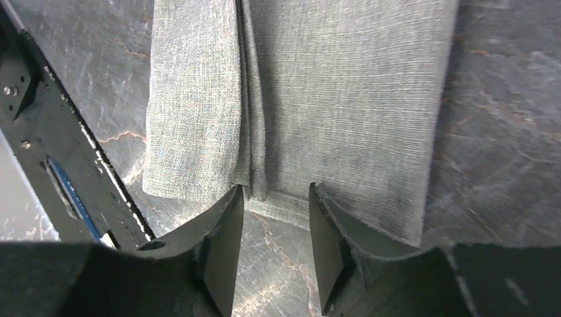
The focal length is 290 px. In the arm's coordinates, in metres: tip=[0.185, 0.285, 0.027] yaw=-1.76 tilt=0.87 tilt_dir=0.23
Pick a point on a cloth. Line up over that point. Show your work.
Cloth: pixel (318, 70)
Where the gripper would land: (290, 185)
Offset right in the picture ≈ 0.017 m
Offset up in the picture ≈ 0.062 m
Picture right, in the arm's axes = (cos(yaw), sin(yaw)) = (cos(-1.76), sin(-1.76)) = (-0.188, -0.982)
Picture up, in the arm's axes = (-sin(yaw), cos(yaw)) = (0.982, -0.188)
Move = offset right · picture right + offset up · picture up = 0.017 · (-0.188, -0.982) + 0.062 · (0.982, -0.188) = (0.058, -0.028) m
Target = tip + move = (0.185, 0.285) + (0.058, -0.028) = (0.243, 0.257) m
Distance to move = √(0.058² + (-0.028)²) = 0.064 m
Lined up before moving (within 0.02 m)? 0.064 ≥ 0.02, so no
